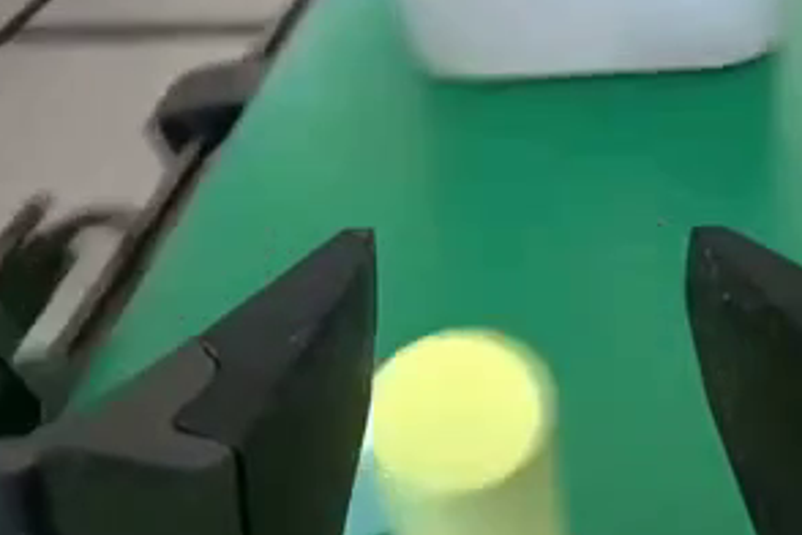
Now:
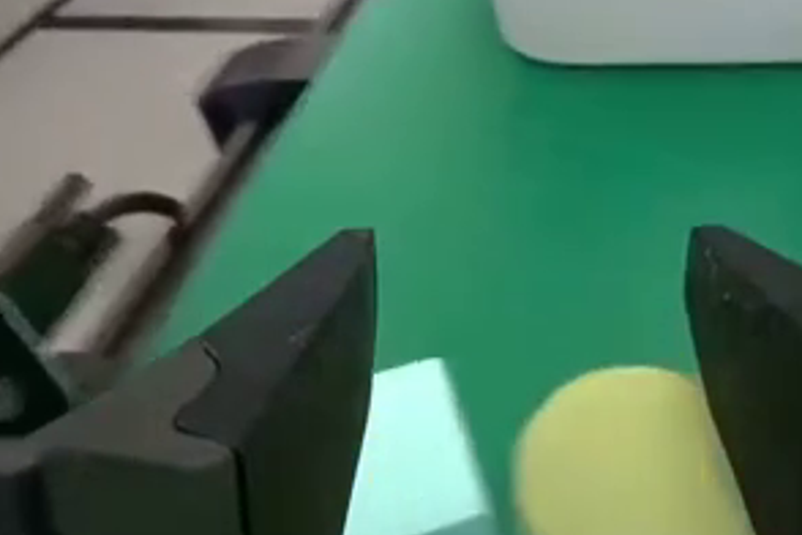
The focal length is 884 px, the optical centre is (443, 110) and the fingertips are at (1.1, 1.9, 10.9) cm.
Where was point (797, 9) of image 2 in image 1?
[662, 25]
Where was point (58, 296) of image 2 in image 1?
[26, 309]
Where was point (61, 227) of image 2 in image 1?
[21, 247]
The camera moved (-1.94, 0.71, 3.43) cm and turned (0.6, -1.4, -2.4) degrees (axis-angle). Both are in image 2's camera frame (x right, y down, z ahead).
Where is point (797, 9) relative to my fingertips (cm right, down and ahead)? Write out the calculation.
Match in image 1: (662, 25)
Lens distortion: small
Without the rotation = (662, 25) rotated by (-0.6, 1.4, 2.4) degrees = (688, 44)
Disparity in x = 688 - 797 = -109 px
Pixels from centre = 688 - 443 = 245 px
Depth = (focal length * move right - pixels from centre * move ahead) / disparity = (884 * (-1.94) - 245 * 3.43) / (-109) = (-1714.96 - 840.35) / (-109) = -2555.31 / (-109) = 23.4 cm
Right of the camera = (x - centre x) * depth / focal length = (797 - 443) * 23.4 / 884 = 9.4 cm
Down from the camera = (y - centre y) * depth / focal length = (9 - 110) * 23.4 / 884 = -2.7 cm
From the fingertips = (right, down, depth) - fingertips = (9.4, -2.7, 23.4) - (1.1, 1.9, 10.9) = (8.3, -4.6, 12.5) cm
Between the fingers? no
